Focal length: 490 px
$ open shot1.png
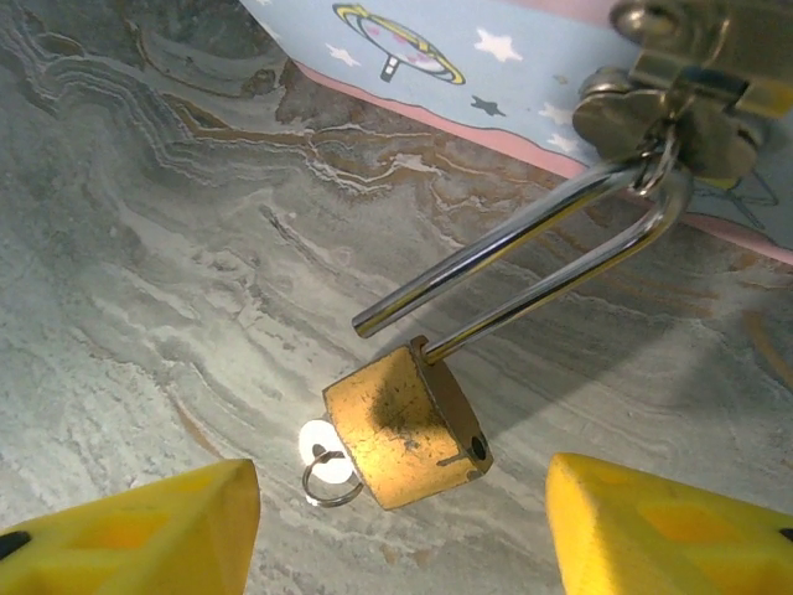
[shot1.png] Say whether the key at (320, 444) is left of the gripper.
yes

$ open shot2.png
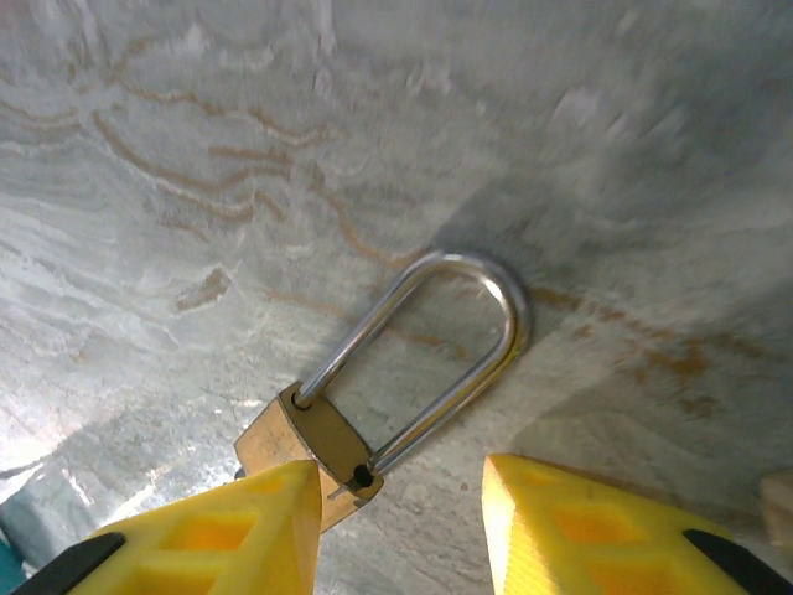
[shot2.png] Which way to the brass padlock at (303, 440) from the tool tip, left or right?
left

